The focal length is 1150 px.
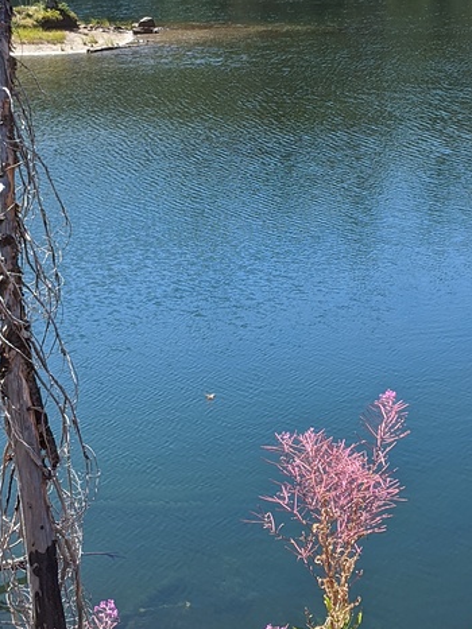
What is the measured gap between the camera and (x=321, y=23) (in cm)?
4514

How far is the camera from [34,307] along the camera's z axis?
26.7 ft

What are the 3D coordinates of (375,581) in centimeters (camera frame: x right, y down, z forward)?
(127, 242, 1064)

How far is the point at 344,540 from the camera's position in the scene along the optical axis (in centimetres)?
553

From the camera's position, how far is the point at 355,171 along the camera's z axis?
24.0 metres

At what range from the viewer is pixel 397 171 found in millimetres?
23960

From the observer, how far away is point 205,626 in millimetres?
9878

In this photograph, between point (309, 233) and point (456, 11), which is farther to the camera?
point (456, 11)

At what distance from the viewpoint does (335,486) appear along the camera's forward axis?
5.83m

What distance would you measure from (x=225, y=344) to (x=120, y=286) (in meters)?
2.72

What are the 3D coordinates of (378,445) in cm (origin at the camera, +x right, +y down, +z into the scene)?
(78, 71, 636)

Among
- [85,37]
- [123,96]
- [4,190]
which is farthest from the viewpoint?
[85,37]

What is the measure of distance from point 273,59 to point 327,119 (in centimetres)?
888

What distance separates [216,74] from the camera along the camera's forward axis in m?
34.6

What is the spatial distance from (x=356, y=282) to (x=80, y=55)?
23498 mm

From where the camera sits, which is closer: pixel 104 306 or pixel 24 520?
pixel 24 520

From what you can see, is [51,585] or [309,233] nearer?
[51,585]

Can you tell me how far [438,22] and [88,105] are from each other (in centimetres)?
1866

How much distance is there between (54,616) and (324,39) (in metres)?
35.3

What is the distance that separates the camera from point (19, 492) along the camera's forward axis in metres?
7.75

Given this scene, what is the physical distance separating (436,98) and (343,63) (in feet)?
20.2

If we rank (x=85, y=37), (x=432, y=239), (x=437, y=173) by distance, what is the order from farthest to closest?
(x=85, y=37) → (x=437, y=173) → (x=432, y=239)

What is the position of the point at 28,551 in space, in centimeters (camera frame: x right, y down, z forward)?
(-139, 159, 784)
